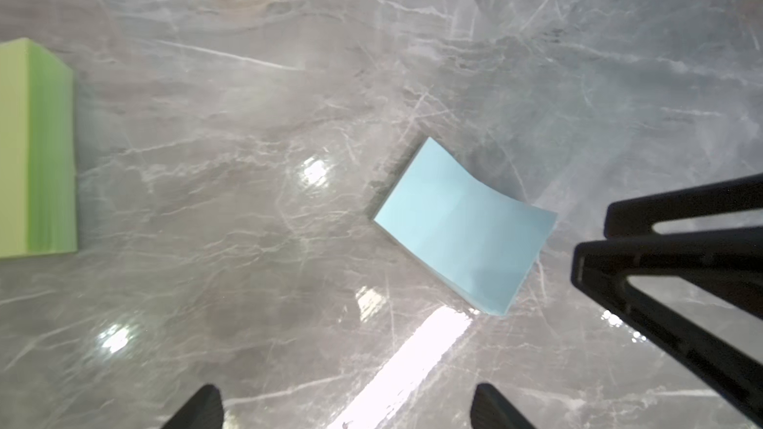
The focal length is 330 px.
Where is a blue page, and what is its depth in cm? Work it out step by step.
Position in the image: (477, 235)
Edges: (394, 187), (529, 269)
Span in pixels = √((529 - 394)² + (269 - 187)²) = 158 px
Real span ≈ 8.1 cm
Distance = focal length × real span / span in pixels = 330 × 8.1 / 158 = 16.9 cm
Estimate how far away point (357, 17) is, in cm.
17.7
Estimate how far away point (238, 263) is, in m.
0.156
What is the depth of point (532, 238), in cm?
17.4
